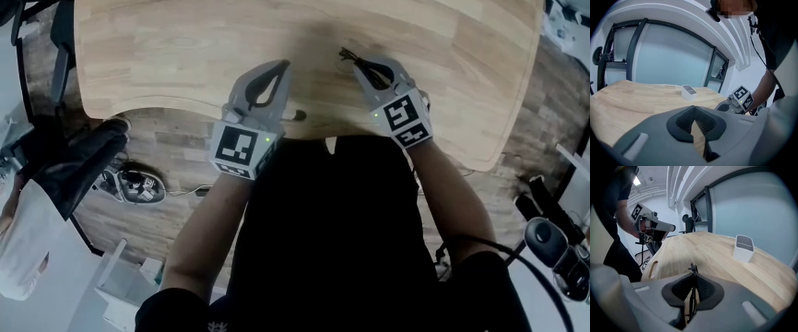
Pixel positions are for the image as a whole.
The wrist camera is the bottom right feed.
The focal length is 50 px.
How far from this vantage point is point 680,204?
5.485 ft

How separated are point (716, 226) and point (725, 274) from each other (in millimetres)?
1169

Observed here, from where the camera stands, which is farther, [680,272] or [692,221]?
[692,221]

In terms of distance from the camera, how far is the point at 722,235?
1.804 ft

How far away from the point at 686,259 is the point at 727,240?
38.8 cm

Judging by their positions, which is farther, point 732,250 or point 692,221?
point 692,221

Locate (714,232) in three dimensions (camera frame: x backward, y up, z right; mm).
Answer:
(-1153, 408, 521)

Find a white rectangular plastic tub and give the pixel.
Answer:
[743, 247]

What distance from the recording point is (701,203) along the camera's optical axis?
3.956 feet

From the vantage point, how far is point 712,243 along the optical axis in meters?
0.369

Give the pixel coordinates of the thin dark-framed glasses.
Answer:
(693, 269)

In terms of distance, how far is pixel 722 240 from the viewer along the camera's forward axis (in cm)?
41.4

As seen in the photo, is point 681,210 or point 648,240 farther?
point 681,210

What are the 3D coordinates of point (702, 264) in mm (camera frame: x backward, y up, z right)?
(-204, -67, 33)

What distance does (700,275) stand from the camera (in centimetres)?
9.5

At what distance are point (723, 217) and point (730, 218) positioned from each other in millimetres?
139

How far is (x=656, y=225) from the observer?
0.407ft

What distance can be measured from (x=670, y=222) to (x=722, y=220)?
246.6 cm

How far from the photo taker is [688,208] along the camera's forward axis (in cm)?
155.2
